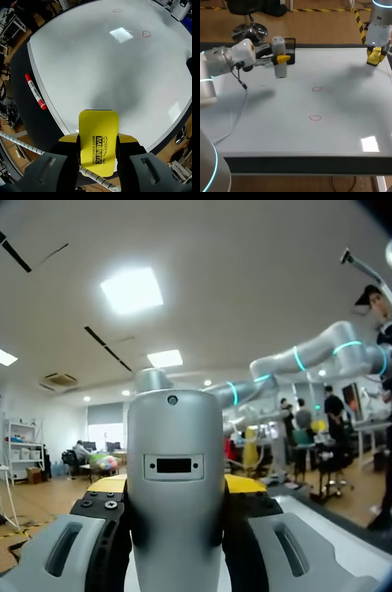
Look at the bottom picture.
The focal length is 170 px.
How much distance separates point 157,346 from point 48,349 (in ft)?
6.701

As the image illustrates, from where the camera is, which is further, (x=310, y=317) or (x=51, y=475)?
(x=51, y=475)

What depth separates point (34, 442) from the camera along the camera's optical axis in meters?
2.929

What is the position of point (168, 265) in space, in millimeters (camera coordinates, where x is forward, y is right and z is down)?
(1436, -249, -1386)

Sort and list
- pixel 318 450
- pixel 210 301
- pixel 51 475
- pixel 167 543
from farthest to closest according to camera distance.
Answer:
pixel 51 475
pixel 210 301
pixel 318 450
pixel 167 543

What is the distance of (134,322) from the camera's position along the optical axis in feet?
7.308

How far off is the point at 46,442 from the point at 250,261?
5.796 m

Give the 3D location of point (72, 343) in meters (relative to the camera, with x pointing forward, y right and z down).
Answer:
(2.230, -2.014, -0.904)

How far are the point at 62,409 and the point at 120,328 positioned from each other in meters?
3.754

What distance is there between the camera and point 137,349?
2885 millimetres

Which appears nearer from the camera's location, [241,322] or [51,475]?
[241,322]

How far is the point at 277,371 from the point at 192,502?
0.679 metres

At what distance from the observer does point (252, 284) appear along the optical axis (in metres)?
1.773

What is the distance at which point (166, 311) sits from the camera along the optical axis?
214.1cm

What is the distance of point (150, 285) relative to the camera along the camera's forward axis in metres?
1.558

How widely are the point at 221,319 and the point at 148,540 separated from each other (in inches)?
107.32

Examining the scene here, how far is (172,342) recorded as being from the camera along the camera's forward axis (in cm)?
289.5

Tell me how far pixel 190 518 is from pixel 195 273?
2090 millimetres

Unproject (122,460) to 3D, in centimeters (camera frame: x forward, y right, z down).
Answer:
(218.7, -104.1, 91.7)

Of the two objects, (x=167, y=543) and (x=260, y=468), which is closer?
(x=167, y=543)

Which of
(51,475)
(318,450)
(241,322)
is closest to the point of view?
(318,450)

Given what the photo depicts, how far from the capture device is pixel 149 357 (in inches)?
126.78

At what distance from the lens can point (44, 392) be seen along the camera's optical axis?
11.696 ft
